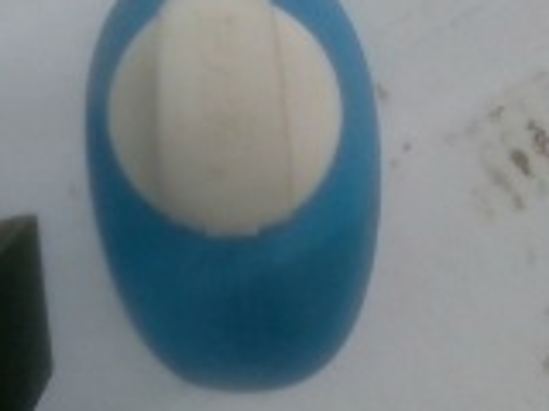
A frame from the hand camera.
Give the pixel coordinates of a blue bottle. Answer 'not visible' if you can't see it. Answer: (238, 169)
